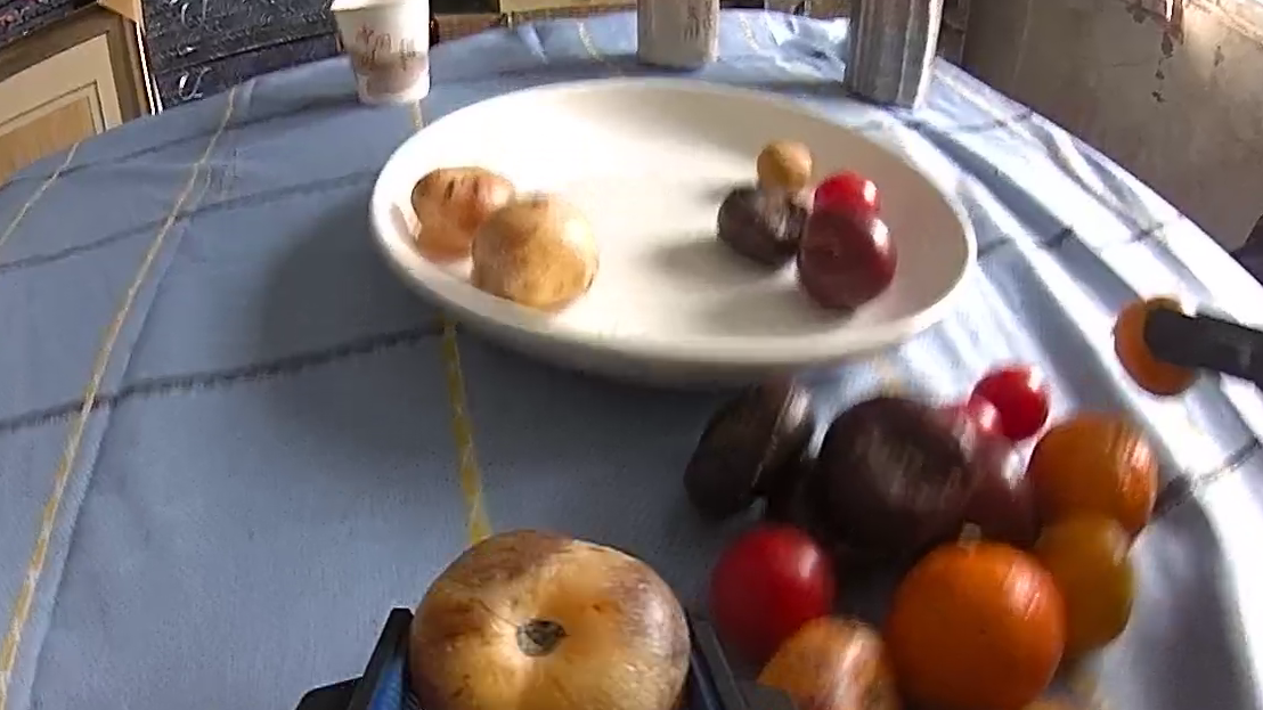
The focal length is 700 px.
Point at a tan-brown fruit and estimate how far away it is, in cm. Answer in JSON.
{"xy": [549, 658], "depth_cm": 9.9}
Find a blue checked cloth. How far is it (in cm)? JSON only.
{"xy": [156, 447], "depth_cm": 23.0}
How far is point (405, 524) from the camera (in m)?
0.203
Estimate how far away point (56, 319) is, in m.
0.295
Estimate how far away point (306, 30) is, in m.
1.102
